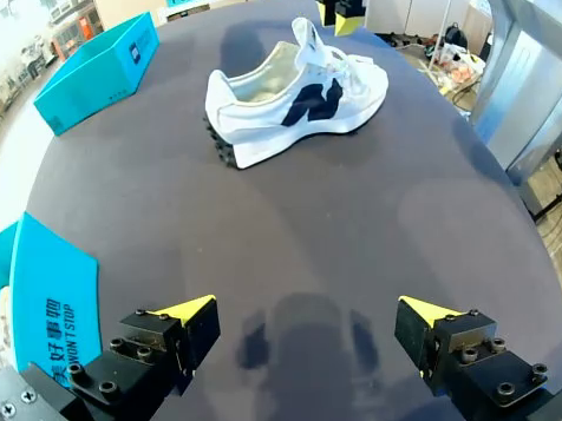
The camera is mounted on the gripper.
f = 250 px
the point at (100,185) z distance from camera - 13.6 inches
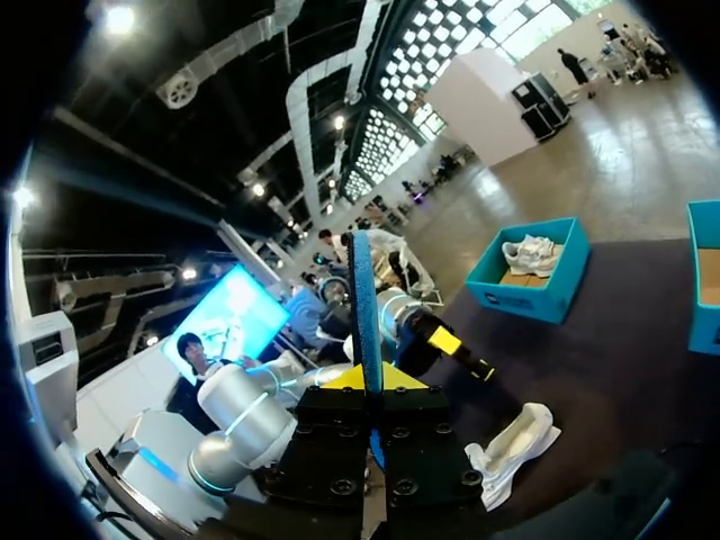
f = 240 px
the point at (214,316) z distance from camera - 60.4 inches
